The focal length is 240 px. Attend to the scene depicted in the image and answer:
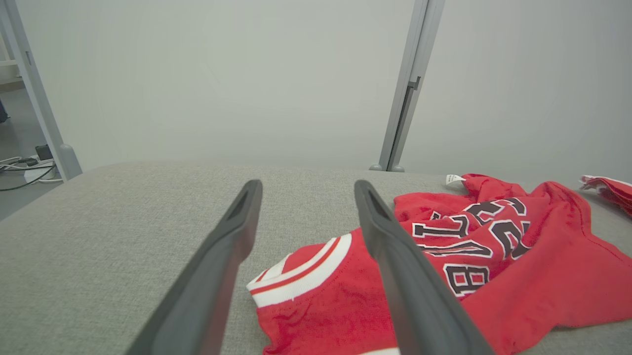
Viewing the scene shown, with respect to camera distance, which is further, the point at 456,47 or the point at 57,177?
the point at 57,177

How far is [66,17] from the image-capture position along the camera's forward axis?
21.52 inches

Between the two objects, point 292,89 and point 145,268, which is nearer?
point 145,268

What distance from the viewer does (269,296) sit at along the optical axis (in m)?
0.17

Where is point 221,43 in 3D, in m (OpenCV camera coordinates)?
(-0.226, -0.314, 0.581)

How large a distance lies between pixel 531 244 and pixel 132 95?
86.9 centimetres

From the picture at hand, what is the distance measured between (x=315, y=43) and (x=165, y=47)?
0.37 m

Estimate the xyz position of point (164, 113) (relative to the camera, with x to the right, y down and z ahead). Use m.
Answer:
(-0.416, -0.164, 0.662)

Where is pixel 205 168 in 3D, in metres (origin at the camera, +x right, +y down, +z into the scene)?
(-0.183, -0.005, 0.405)

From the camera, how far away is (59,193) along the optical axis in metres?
0.33

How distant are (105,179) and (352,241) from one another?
0.39m

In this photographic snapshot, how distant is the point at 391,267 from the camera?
68 millimetres

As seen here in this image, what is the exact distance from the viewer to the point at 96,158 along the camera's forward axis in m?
0.73

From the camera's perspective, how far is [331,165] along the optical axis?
2.408ft

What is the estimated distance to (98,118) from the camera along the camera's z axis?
67.0cm

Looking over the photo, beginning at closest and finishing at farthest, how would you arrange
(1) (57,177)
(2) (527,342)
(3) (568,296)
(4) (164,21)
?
(2) (527,342) → (3) (568,296) → (4) (164,21) → (1) (57,177)

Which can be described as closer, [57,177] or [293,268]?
[293,268]

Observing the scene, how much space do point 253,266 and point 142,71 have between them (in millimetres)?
647

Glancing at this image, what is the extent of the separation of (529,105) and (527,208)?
1.872 ft

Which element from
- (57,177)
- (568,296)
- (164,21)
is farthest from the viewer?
(57,177)

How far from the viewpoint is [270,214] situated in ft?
0.97

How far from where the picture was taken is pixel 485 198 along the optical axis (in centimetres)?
31.9

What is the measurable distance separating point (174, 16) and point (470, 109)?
788mm
